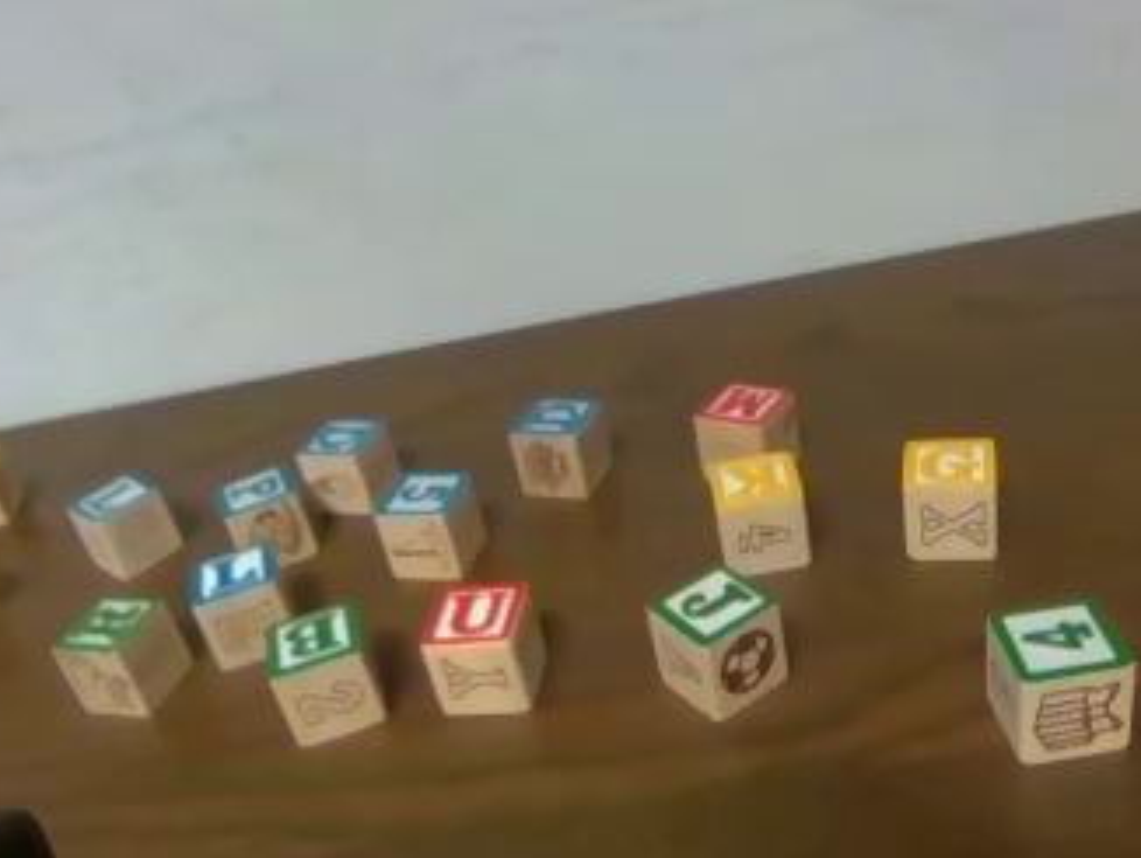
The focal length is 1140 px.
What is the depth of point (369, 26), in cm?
54.9
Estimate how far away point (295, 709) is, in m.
0.363
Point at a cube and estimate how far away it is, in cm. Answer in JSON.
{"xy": [1062, 670], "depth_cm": 29.5}
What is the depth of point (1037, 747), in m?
0.306
